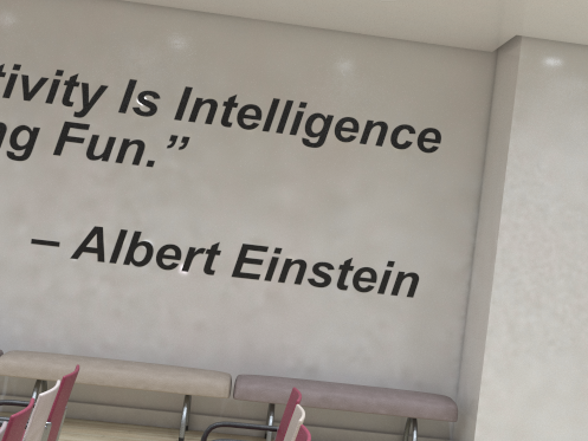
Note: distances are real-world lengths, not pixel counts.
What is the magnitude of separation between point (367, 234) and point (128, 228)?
202 centimetres

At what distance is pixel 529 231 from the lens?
8182 millimetres

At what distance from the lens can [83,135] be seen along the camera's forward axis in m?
8.91

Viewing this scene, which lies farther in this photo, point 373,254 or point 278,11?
point 373,254

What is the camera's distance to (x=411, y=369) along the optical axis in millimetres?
9009

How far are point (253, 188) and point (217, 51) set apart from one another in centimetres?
120

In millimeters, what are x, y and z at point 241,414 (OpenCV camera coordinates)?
(-437, 1646, 8965)

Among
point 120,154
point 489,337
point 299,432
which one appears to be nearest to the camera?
point 299,432

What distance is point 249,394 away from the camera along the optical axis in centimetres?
838

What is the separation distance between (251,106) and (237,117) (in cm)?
15

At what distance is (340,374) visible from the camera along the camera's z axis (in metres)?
8.99

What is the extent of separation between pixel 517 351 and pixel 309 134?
254 cm

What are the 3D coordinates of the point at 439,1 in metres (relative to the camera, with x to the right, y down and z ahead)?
(1.03, -1.54, 7.33)

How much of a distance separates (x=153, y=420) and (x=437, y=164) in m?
3.23

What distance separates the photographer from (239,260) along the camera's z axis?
8959 millimetres

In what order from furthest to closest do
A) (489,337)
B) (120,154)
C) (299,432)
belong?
(120,154) > (489,337) > (299,432)

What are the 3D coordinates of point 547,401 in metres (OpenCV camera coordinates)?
(2.00, 1.43, 8.19)

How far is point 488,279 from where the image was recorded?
836 centimetres

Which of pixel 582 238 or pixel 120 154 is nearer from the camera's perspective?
pixel 582 238

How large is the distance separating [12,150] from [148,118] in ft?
3.76

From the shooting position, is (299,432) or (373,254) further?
(373,254)

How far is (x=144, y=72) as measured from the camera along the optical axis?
8.93m

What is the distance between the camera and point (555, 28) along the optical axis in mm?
7707
